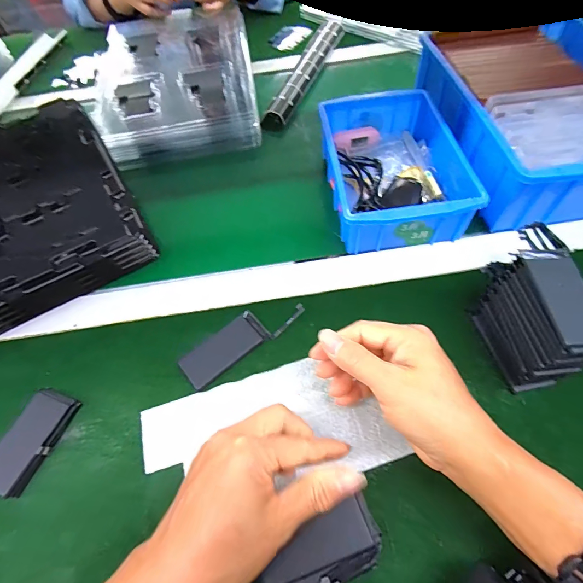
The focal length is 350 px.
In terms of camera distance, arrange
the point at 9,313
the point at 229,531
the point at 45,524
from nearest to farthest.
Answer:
the point at 229,531
the point at 45,524
the point at 9,313

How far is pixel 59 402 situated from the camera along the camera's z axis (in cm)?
29.1

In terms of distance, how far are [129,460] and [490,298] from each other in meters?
0.331

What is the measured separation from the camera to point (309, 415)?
0.944 feet

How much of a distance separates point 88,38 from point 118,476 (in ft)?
3.142

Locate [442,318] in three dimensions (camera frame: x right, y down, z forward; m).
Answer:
(0.142, 0.026, 0.330)

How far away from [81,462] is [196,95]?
462 millimetres

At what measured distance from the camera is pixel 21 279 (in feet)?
1.060

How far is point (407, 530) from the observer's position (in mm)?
243

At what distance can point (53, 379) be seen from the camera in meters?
0.324

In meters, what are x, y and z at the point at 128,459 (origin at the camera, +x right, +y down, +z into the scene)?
(-0.131, 0.135, 0.281)

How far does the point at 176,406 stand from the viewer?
30.1 centimetres

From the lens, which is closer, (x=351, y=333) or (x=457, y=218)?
(x=351, y=333)

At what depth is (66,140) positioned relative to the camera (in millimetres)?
385

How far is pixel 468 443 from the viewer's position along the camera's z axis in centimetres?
19.7

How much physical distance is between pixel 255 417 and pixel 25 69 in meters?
0.783

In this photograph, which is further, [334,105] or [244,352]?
[334,105]

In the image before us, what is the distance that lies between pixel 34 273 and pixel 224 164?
0.286 meters

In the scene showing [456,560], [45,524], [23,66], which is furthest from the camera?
[23,66]

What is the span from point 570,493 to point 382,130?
0.414 m

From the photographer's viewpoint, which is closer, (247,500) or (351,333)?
(247,500)

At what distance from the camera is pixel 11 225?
0.356 m

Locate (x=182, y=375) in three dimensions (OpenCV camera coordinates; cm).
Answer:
(-9.8, 7.6, 31.5)
